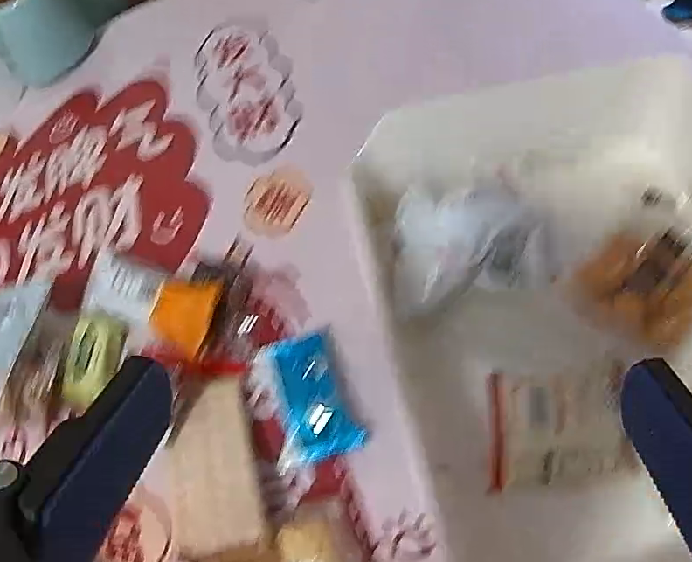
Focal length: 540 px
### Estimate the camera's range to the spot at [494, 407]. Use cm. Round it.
29 cm

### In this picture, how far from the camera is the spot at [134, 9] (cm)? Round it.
65 cm

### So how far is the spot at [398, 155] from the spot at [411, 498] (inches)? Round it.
8 in

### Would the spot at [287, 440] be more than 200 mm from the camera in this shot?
Yep

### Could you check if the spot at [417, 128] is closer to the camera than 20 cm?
Nope

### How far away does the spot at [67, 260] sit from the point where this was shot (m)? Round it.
0.41 m

